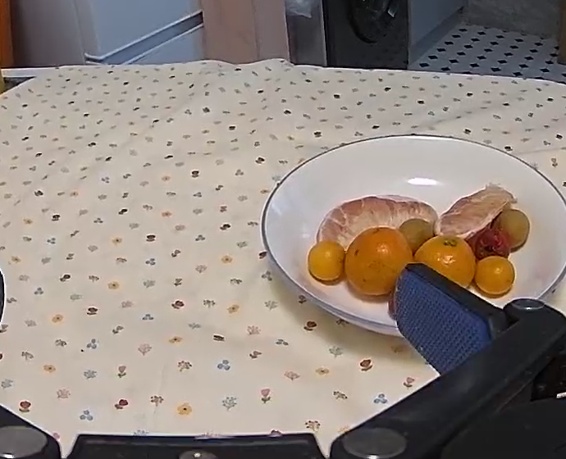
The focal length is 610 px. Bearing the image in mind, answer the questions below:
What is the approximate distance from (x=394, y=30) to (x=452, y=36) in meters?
0.618

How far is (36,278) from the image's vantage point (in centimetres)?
42.2

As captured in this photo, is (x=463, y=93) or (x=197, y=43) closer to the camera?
(x=463, y=93)

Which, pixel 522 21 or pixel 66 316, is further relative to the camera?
pixel 522 21

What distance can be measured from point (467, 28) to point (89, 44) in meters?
2.098

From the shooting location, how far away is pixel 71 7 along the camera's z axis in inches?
45.00

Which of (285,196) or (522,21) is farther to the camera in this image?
(522,21)

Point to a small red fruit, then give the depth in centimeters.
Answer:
[490,242], 38.4 centimeters

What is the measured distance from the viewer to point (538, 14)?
2561mm

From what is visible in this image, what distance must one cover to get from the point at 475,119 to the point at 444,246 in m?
0.246

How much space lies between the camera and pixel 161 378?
34.3 centimetres

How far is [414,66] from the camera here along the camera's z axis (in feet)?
7.886

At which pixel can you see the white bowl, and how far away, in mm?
(540, 185), 409 mm

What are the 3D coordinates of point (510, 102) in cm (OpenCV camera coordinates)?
(23.5, -12.0, 58.7)

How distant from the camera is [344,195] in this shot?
1.487 feet

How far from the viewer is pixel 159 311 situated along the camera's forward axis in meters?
0.390

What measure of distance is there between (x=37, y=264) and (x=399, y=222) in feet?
0.871

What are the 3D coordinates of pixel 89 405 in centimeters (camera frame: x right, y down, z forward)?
(-10.6, 10.4, 32.8)

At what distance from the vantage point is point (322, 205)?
0.443 meters
